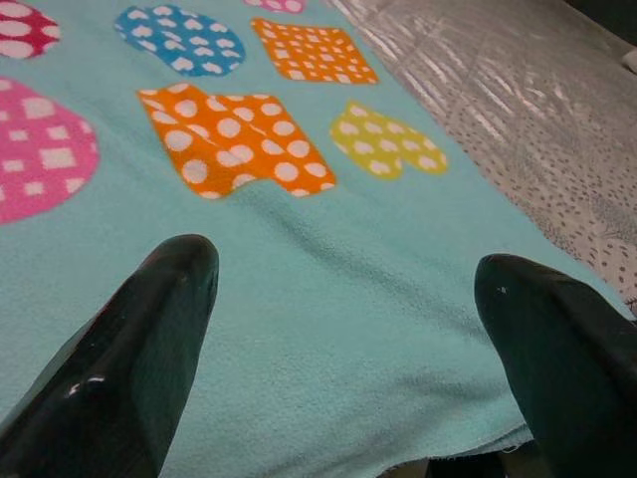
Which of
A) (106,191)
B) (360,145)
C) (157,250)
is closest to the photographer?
(157,250)

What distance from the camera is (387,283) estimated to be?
0.276m

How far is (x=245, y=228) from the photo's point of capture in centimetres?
26.9

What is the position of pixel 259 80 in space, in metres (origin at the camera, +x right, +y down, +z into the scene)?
(-0.066, -0.159, 0.406)

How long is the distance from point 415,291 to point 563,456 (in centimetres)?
20.9

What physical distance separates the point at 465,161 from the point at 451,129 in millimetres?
76

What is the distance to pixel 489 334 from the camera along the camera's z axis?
0.098m

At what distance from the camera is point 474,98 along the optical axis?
0.581m

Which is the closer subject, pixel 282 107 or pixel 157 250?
pixel 157 250

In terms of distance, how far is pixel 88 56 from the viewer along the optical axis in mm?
342

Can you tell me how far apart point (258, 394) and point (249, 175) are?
161 mm

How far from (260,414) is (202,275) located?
13.1 cm

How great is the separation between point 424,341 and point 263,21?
0.442m

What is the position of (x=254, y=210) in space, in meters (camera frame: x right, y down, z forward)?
(-0.049, -0.019, 0.283)

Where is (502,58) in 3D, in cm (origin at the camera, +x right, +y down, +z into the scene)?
(33.1, -33.7, 75.8)

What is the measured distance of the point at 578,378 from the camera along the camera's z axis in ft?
0.214

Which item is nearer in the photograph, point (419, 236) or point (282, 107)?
point (419, 236)

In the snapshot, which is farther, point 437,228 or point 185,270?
point 437,228

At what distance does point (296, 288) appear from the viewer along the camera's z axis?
0.250 metres

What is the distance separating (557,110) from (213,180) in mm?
616

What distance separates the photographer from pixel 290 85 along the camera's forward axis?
42.0cm

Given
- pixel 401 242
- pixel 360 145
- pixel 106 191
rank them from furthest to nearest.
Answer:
pixel 360 145
pixel 401 242
pixel 106 191

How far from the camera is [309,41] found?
0.510m
